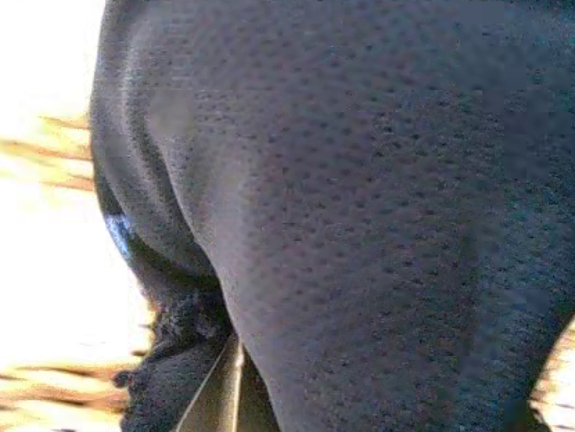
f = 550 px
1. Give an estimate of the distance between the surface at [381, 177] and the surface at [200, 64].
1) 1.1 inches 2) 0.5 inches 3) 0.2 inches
1
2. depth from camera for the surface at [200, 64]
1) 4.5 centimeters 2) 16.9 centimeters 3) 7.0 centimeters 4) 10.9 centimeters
3
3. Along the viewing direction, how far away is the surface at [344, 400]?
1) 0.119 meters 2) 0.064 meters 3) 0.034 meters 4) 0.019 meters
2
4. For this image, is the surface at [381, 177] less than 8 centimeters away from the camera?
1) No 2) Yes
2
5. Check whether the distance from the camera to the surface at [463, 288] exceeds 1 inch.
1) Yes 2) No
1
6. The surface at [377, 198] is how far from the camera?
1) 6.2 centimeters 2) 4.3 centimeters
1
